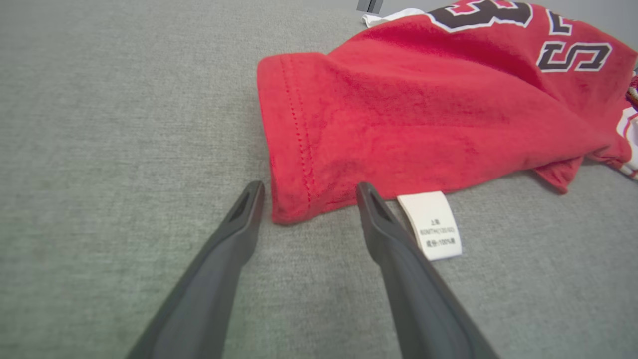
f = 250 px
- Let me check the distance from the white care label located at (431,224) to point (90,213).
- around 14.3 centimetres
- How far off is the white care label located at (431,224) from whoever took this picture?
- around 11.4 centimetres
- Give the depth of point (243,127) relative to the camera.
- around 13.3 centimetres
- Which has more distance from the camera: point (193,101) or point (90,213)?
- point (193,101)
